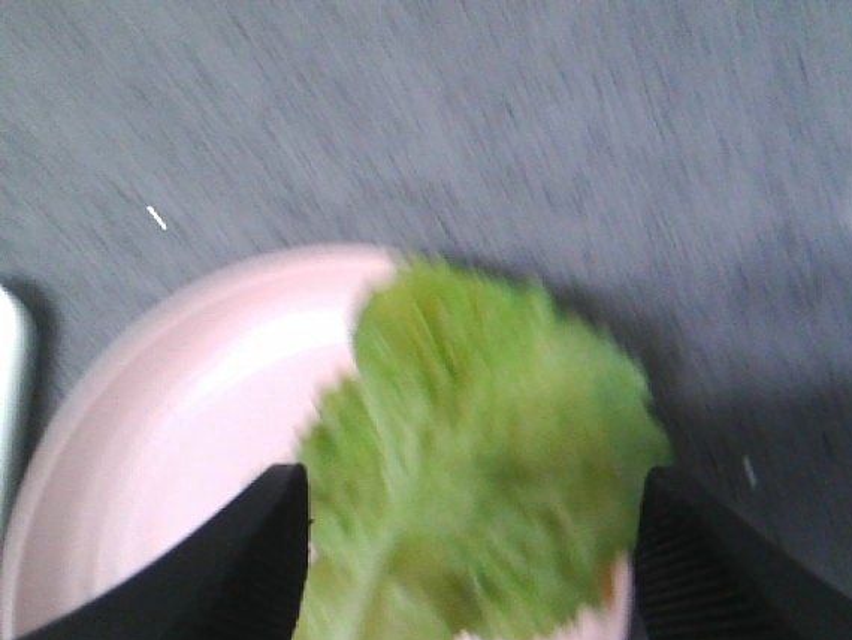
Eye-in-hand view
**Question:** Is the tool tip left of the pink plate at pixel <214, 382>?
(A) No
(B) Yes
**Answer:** A

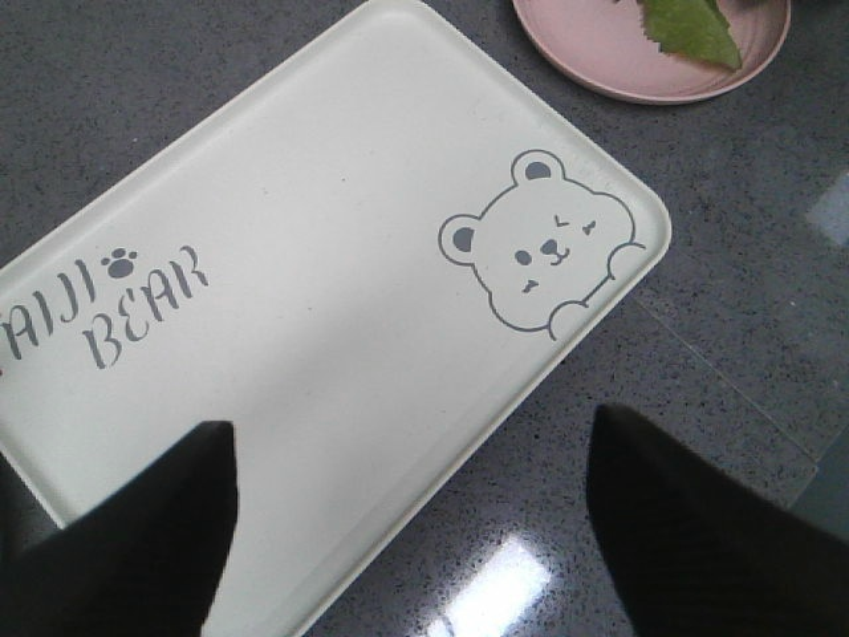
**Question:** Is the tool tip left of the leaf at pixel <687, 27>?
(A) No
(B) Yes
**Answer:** B

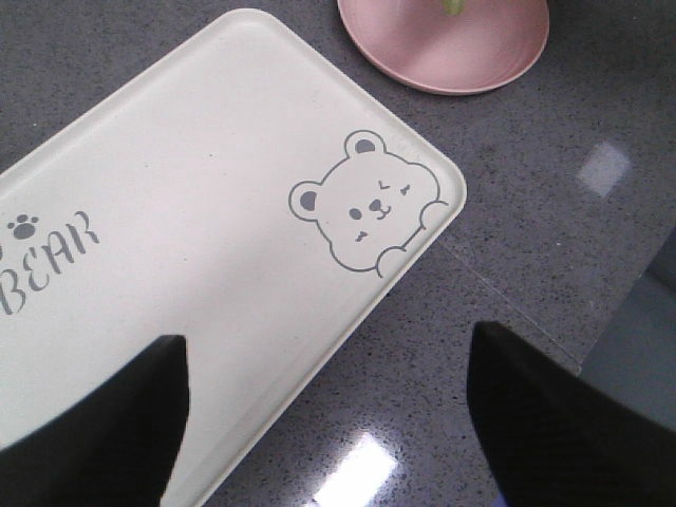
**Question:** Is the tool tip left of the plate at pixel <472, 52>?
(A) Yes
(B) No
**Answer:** A

